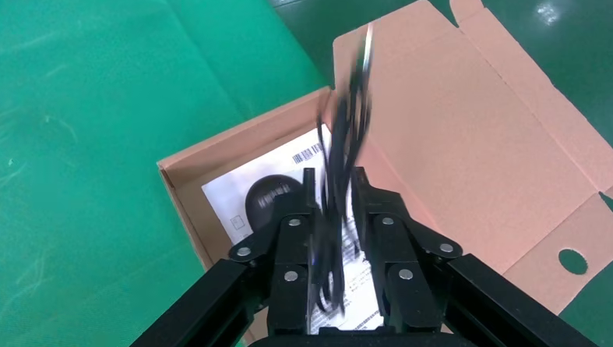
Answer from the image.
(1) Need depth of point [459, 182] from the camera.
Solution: around 12.5 in
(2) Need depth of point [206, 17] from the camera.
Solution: around 16.5 in
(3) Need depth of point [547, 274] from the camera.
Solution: around 11.6 in
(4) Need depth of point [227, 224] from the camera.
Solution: around 12.5 in
